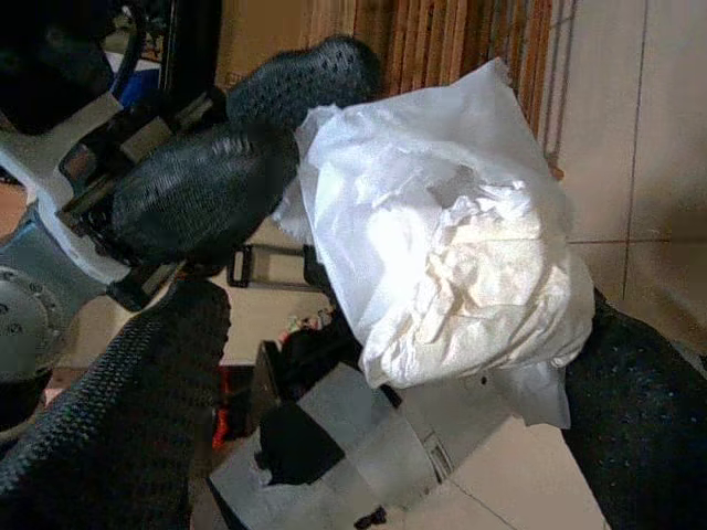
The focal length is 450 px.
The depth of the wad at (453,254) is 3 inches.
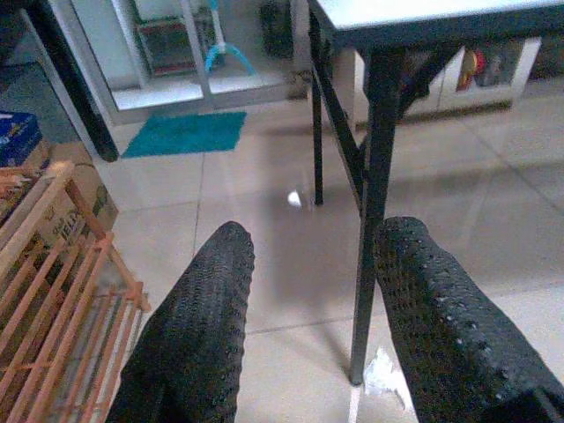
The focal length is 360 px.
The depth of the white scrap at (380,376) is 29 inches.
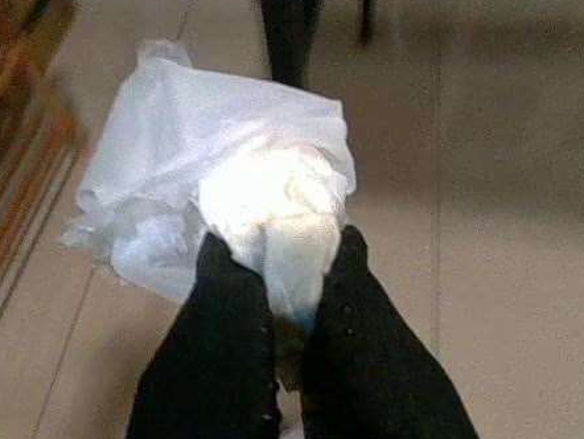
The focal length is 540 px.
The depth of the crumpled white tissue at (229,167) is 3 inches.
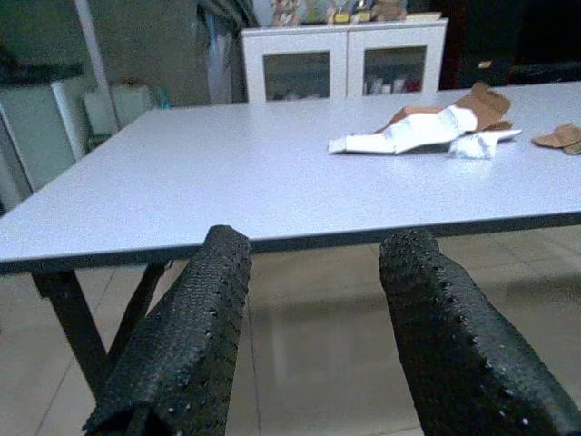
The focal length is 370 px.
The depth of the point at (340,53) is 49 inches.
